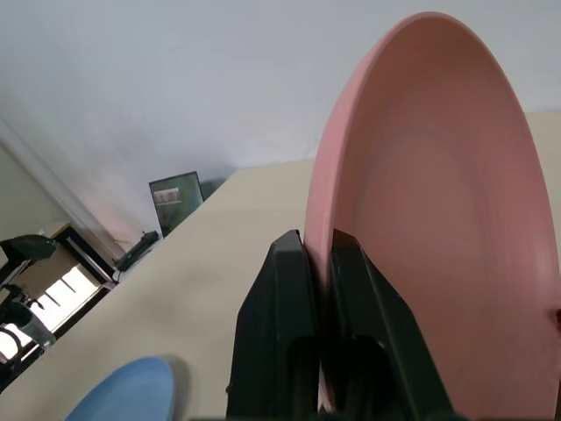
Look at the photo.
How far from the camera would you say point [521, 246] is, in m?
Maybe 0.19 meters.

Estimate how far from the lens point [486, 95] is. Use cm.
Roughly 16 centimeters.

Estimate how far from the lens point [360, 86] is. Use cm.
It's about 9 centimeters away.

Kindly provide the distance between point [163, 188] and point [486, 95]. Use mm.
That's roughly 1019 millimeters.

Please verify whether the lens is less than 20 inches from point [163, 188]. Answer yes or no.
no

